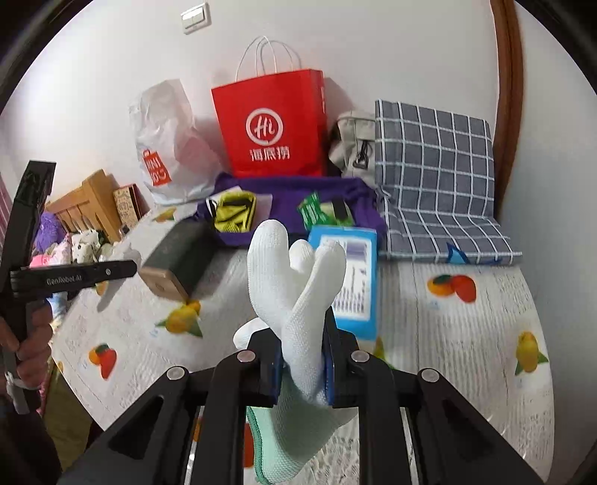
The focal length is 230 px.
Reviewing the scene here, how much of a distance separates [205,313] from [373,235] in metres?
0.251

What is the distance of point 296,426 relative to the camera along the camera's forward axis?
79 millimetres

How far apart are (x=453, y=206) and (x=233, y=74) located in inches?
24.02

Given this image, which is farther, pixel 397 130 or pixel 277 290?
pixel 397 130

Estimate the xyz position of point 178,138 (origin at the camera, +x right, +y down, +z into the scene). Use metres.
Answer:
(-0.281, -0.257, 0.412)

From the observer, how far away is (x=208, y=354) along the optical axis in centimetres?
24.6

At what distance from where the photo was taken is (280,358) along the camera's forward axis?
81 millimetres

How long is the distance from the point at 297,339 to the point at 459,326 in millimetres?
258

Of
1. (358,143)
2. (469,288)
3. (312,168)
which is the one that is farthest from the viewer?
(312,168)

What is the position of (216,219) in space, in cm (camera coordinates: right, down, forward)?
(-16.0, -6.4, 40.1)

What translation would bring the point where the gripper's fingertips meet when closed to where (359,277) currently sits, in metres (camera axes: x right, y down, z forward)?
(0.059, -0.011, 0.111)

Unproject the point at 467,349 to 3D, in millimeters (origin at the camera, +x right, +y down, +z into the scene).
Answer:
(198, 116, 208)

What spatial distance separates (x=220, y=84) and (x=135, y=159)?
483 mm

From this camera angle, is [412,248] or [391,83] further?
[391,83]

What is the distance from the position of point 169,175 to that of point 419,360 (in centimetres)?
59.8

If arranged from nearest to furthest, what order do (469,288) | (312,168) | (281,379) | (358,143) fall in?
(281,379) → (469,288) → (358,143) → (312,168)

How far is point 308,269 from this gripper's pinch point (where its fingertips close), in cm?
3.9

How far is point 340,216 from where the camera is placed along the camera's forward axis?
0.365 meters

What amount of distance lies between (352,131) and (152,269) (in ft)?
1.465

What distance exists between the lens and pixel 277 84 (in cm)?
36.6

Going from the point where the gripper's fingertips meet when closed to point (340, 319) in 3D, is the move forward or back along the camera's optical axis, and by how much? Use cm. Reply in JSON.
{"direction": "forward", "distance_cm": 7.8}

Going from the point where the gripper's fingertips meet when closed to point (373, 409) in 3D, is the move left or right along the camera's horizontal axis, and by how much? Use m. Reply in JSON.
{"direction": "right", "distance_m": 0.018}

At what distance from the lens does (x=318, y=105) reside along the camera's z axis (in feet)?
1.345

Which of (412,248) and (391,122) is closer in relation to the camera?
(412,248)

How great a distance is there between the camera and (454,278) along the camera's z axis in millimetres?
287

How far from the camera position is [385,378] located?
0.063 meters

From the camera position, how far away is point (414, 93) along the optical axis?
0.408 m
